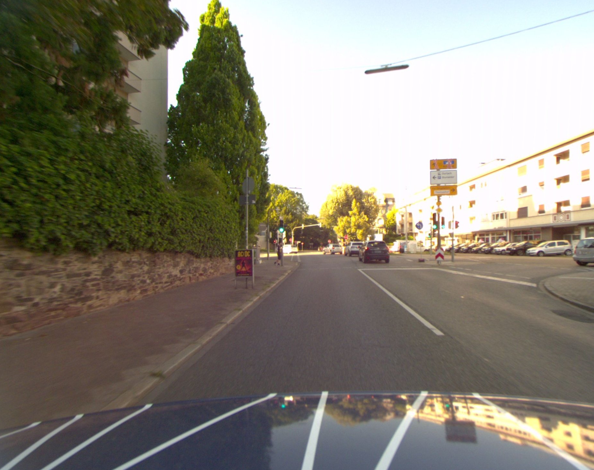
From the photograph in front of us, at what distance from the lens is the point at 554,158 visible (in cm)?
3141

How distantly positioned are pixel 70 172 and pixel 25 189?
0.94 metres

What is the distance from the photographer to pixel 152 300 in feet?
27.5

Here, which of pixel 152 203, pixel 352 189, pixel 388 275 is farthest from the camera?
pixel 352 189

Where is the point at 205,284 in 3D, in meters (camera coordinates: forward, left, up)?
(11.42, 3.34, -1.87)

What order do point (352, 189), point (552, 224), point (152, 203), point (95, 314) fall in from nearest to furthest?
point (95, 314), point (152, 203), point (552, 224), point (352, 189)

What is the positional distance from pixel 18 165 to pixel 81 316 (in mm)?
2943

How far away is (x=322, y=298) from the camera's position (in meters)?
8.64

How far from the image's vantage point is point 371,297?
27.5 ft

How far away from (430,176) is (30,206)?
1929 centimetres

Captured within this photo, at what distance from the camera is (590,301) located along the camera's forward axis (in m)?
6.83

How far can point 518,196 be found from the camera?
37.0 metres

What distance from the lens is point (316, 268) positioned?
18618 millimetres

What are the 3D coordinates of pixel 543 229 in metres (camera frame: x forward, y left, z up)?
(32.62, -30.01, 0.72)

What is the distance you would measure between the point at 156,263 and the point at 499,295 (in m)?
10.1

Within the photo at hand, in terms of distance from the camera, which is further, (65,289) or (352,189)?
(352,189)

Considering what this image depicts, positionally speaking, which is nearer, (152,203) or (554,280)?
(152,203)

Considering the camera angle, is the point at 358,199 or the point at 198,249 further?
the point at 358,199

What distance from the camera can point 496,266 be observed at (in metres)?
16.2

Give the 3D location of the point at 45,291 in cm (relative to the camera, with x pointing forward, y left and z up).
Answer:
(552, 429, -99)

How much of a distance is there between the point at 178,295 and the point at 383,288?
6.51 metres

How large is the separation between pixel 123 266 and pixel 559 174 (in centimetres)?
4170

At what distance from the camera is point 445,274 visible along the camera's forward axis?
1353cm
